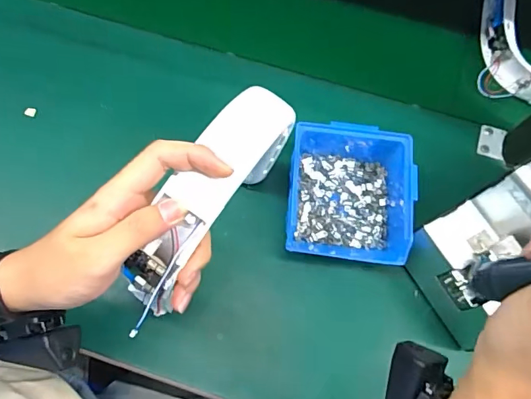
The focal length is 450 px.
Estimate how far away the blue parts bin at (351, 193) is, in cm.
47.4
